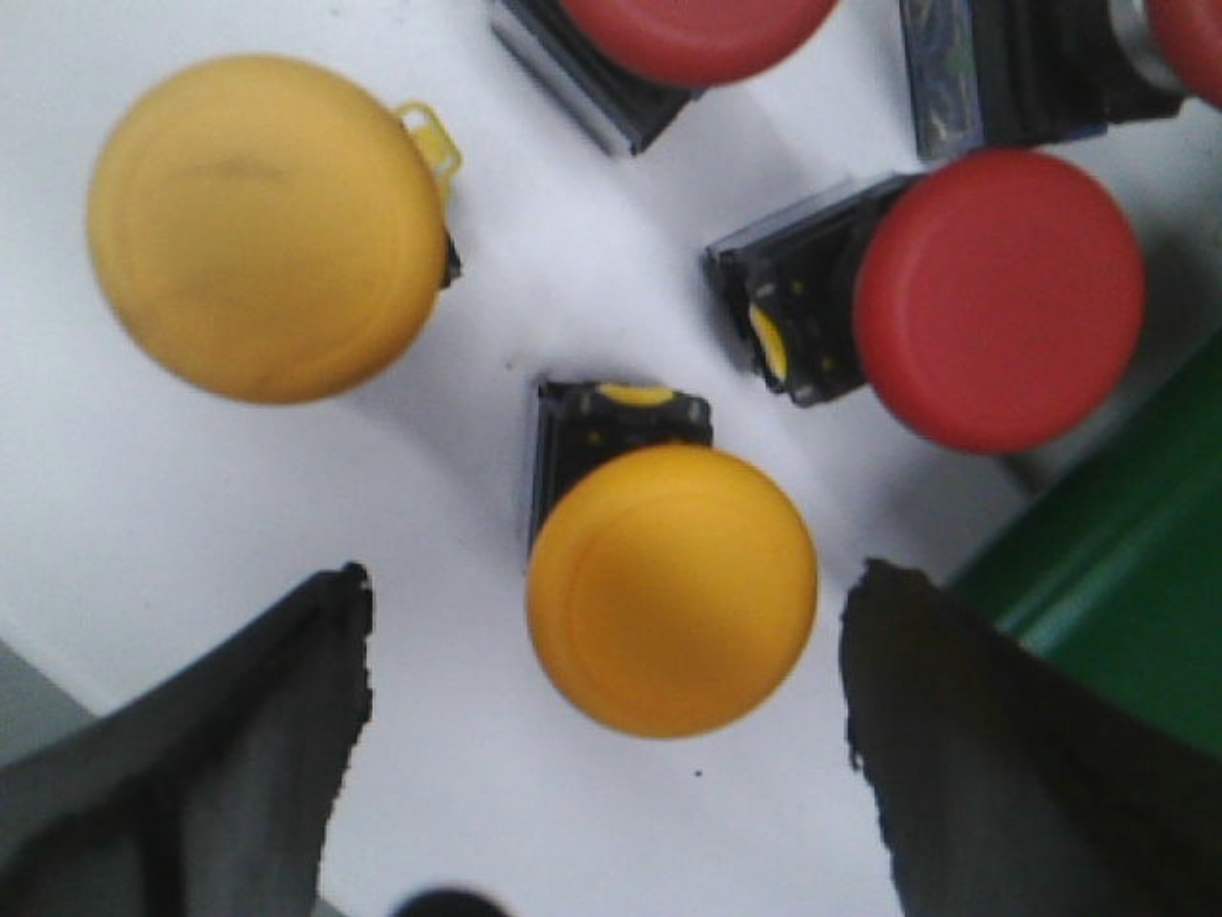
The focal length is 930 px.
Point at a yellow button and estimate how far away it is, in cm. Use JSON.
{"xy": [669, 591], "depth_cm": 11.7}
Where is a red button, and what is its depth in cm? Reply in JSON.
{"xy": [997, 295], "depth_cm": 11.8}
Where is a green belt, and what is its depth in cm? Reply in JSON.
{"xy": [1127, 554], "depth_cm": 13.6}
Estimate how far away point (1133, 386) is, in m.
0.21
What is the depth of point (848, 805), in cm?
21.6
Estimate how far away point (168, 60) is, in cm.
16.7
